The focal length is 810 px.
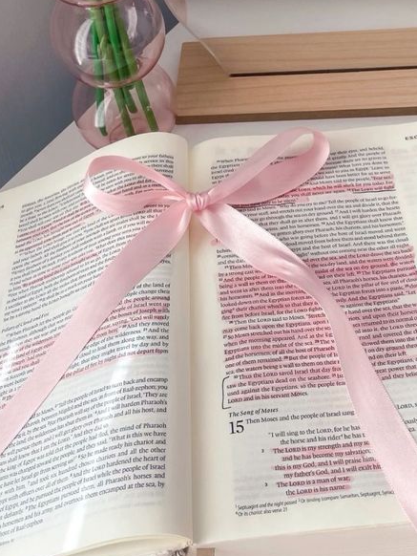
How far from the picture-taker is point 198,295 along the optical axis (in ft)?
1.79

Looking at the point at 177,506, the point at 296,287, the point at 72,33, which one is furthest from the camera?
the point at 72,33

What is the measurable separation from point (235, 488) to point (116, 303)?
144 millimetres

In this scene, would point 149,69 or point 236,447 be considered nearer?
point 236,447

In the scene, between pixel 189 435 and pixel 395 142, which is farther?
pixel 395 142

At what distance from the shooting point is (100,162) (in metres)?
0.58

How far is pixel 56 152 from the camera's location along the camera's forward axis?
2.42ft

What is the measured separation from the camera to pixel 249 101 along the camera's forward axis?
2.44 feet

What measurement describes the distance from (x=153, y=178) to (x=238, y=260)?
0.28 feet

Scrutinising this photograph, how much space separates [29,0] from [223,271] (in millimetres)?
361

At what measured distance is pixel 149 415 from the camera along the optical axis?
18.5 inches

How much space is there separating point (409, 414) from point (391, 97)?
0.36 metres

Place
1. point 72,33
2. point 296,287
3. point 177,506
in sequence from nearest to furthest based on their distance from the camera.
point 177,506
point 296,287
point 72,33

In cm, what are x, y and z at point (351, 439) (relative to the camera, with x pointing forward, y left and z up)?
(46, -8, -9)

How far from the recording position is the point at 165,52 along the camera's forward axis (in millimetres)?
814

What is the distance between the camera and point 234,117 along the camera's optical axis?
0.74 metres

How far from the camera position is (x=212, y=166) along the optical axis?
0.62m

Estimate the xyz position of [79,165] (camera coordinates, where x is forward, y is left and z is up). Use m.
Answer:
(0.63, 0.10, 0.09)

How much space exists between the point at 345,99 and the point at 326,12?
0.30ft

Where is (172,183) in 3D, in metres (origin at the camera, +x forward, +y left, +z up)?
(0.57, 0.03, 0.07)

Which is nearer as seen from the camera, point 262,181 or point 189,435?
point 189,435

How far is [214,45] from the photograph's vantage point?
77 centimetres

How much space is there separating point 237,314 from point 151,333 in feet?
0.19
